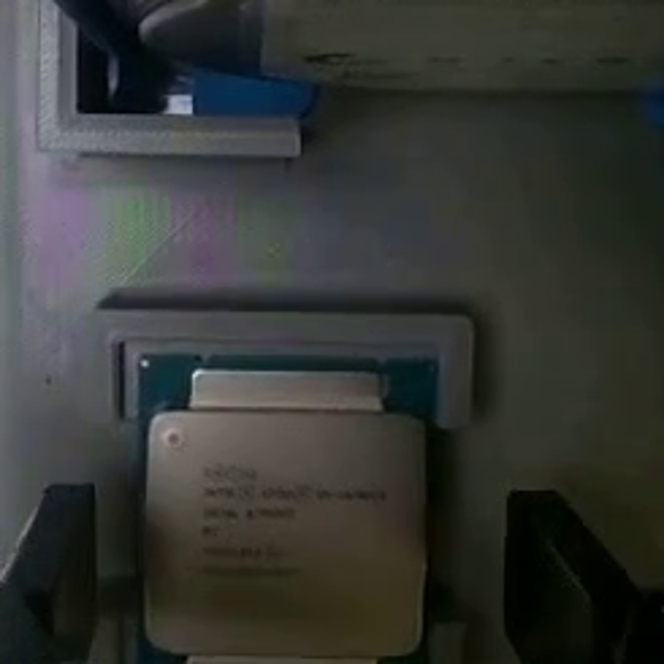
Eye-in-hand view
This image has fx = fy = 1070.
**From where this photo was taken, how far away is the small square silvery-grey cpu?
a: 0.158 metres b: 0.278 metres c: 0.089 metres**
a

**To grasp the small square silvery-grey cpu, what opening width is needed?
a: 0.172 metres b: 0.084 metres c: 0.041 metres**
c

